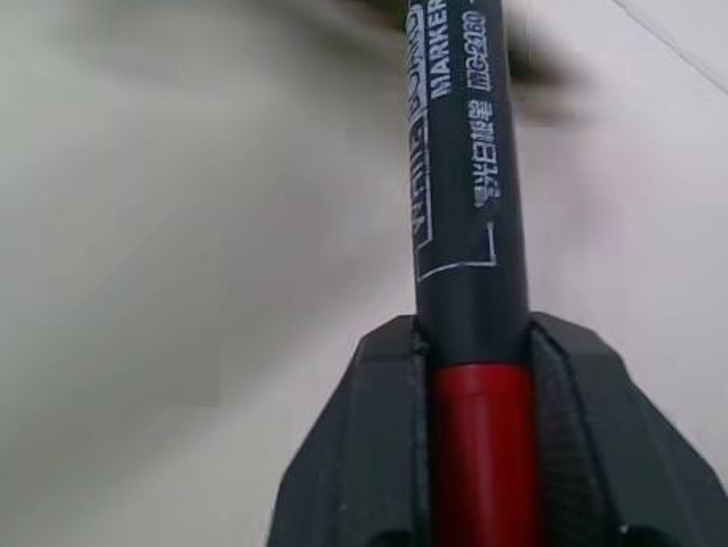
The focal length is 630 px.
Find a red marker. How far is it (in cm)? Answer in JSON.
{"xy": [466, 204], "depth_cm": 9.3}
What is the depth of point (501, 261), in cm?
9.1
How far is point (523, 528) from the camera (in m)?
0.08
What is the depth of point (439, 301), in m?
0.09
